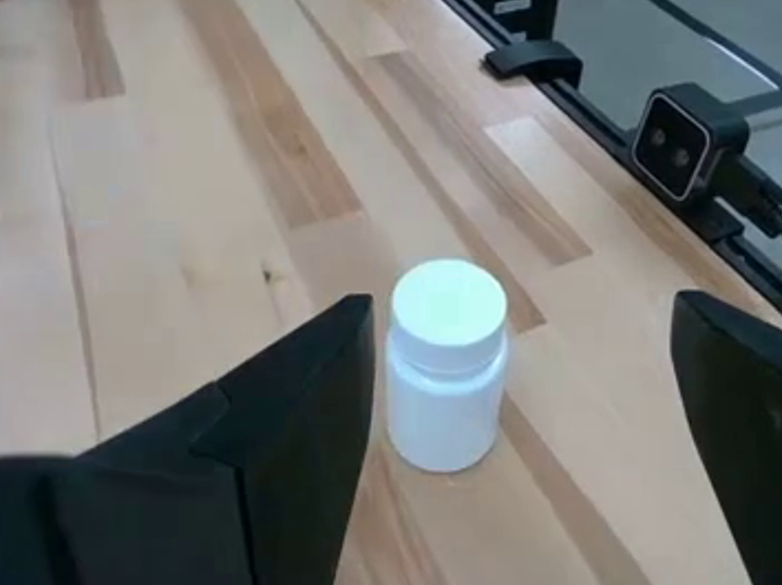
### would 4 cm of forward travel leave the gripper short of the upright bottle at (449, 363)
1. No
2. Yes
2.

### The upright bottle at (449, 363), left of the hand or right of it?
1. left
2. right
1.

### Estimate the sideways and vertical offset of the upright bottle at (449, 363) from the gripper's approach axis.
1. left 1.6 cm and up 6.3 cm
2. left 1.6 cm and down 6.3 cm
2.

